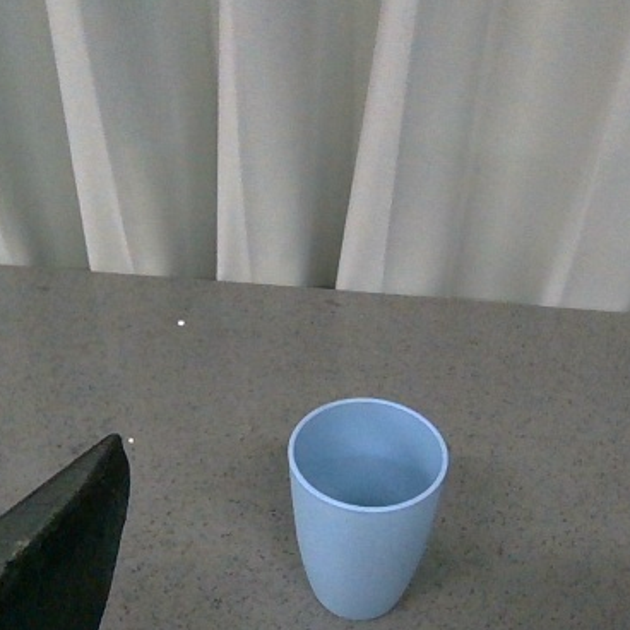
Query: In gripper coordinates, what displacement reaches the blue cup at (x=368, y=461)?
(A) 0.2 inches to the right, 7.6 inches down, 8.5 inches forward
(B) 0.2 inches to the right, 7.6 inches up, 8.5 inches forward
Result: (A)
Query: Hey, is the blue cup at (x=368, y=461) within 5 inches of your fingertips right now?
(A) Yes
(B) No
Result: (B)
